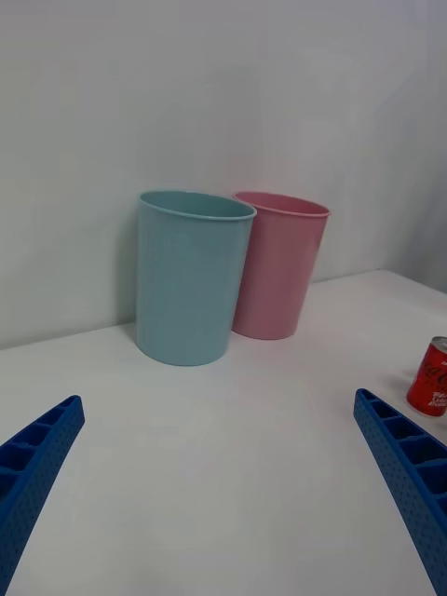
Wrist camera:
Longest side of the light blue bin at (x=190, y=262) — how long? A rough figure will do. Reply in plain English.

The length of the light blue bin at (x=190, y=262) is about 27cm.

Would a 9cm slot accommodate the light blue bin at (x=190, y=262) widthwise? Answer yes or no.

no

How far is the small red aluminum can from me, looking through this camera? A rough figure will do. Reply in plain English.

Seen from the camera, the small red aluminum can lies at a depth of 49cm.

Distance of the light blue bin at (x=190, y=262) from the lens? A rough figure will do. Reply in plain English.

From the lens, the light blue bin at (x=190, y=262) is about 46cm away.

